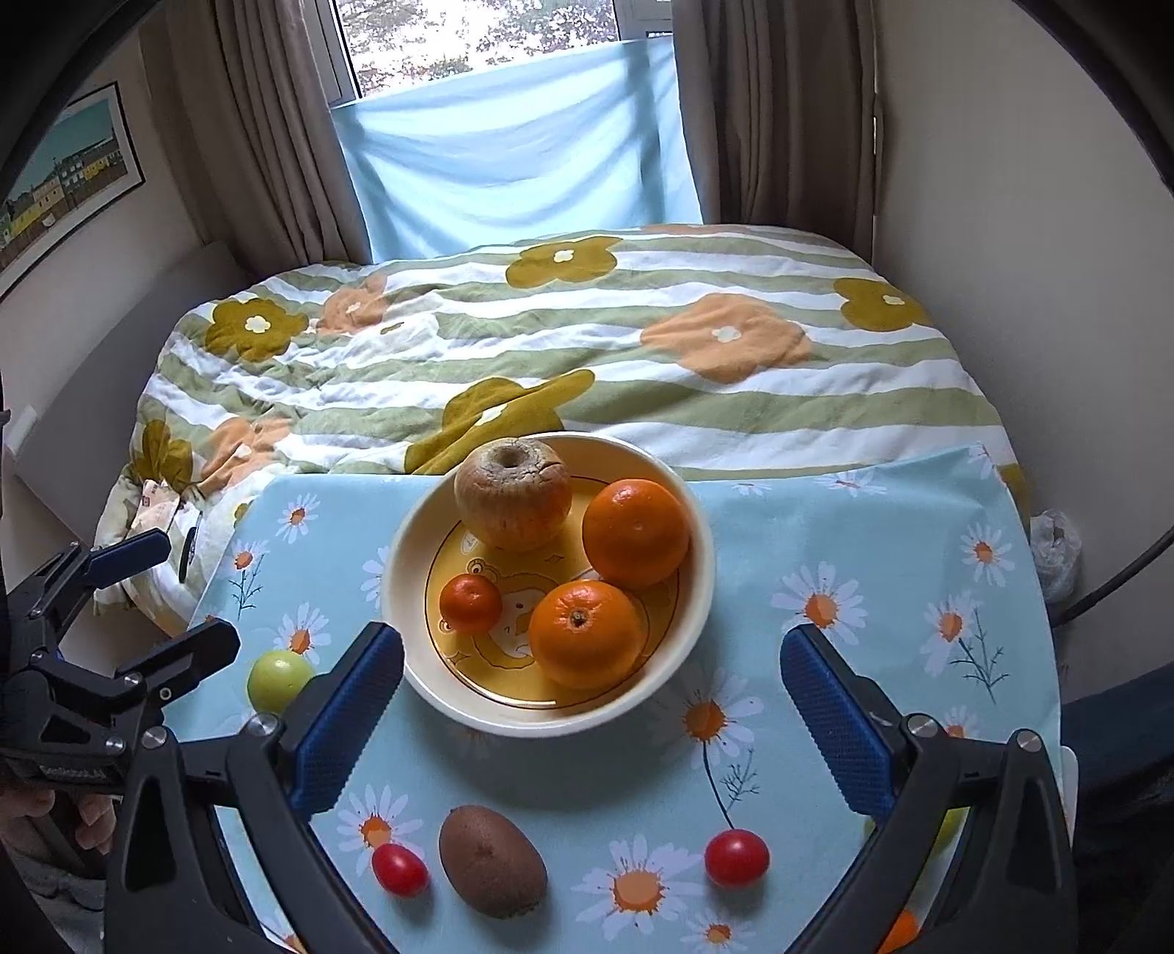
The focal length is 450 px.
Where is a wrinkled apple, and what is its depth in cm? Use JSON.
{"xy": [512, 503], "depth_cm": 24.6}
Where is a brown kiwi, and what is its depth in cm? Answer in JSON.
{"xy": [492, 861], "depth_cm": 15.7}
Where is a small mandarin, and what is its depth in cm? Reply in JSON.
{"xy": [470, 604], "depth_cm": 24.3}
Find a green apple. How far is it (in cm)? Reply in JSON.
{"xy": [279, 679], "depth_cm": 21.5}
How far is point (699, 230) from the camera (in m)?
0.978
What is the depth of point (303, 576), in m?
0.316
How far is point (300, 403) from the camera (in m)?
0.831
